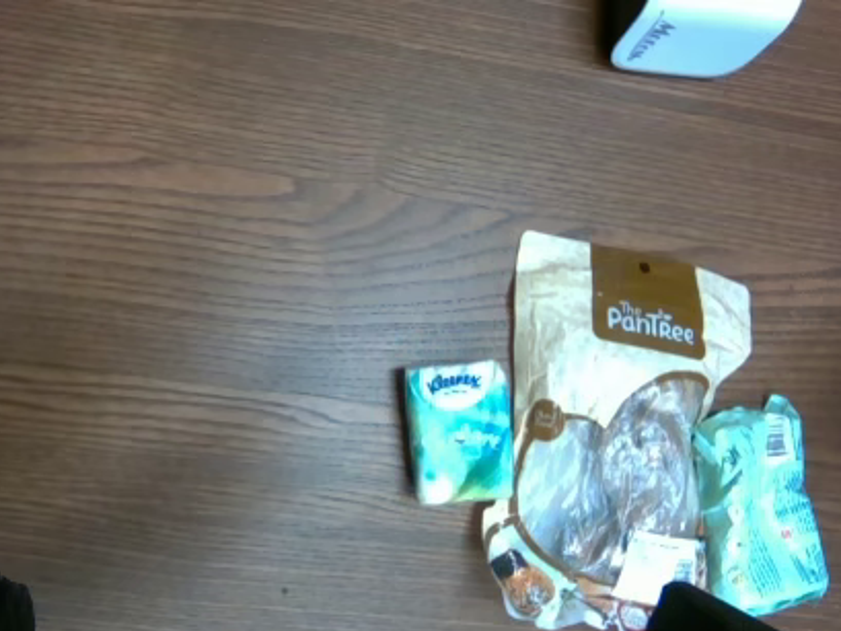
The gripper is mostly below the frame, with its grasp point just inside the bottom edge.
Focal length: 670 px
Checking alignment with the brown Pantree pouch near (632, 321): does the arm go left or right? Easy: right.
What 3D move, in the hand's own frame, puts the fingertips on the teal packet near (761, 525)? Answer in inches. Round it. The hand-frame displacement from the fingertips to the teal packet near (761, 525) is 10 inches to the right, 7 inches down and 10 inches forward.
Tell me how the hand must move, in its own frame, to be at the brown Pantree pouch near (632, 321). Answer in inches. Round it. Move 7 inches to the right, 3 inches down and 11 inches forward.
